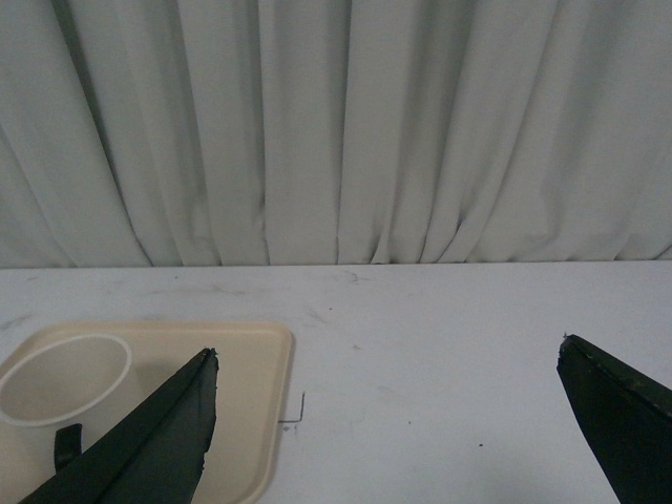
Find the distance between the mug at <64, 380> and the surface at <441, 293>. Give it in meters. Reply in plain English.
About 0.436 metres, straight-line.
How far is the surface at <348, 174> from where the picture was taken in meters? Reply in plain English.
It's 0.512 metres away.
The surface at <575, 19> — depth in meters? Reply in plain English.
Depth: 0.428 metres.
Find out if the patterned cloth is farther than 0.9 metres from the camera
I can't see the patterned cloth here.
